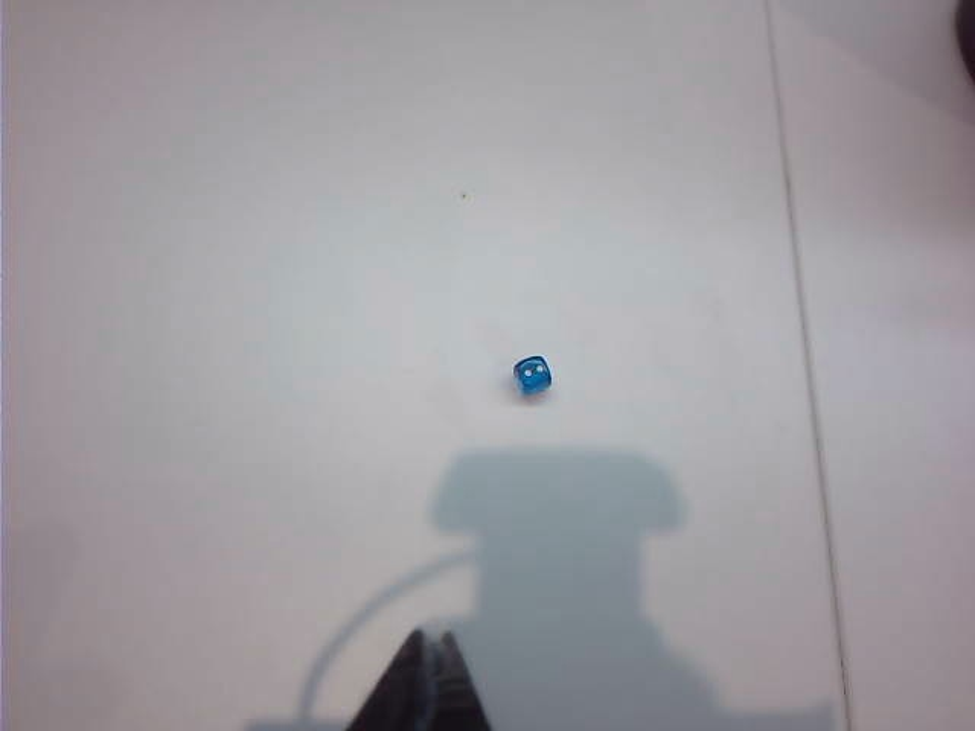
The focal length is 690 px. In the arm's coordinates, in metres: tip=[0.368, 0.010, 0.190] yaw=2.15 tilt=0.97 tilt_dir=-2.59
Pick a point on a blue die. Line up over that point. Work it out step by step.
Blue die: pixel (533, 373)
Going straight down, the gripper lands at: (455, 657)
Gap right in the picture ≈ 0.025 m
Gap up in the picture ≈ 0.097 m
Picture right, in the arm's axes = (cos(yaw), sin(yaw)) = (cos(2.15), sin(2.15)) = (-0.547, 0.837)
Picture up, in the arm's axes = (-sin(yaw), cos(yaw)) = (-0.837, -0.547)
Move = gap right · picture right + gap up · picture up = 0.025 · (-0.547, 0.837) + 0.097 · (-0.837, -0.547) = (-0.095, -0.032) m
Target = tip + move = (0.368, 0.010) + (-0.095, -0.032) = (0.273, -0.022) m
Distance to move = √((-0.095)² + (-0.032)²) = 0.100 m
Lined up to begin with (within 0.02 m)? 0.100 ≥ 0.02, so no
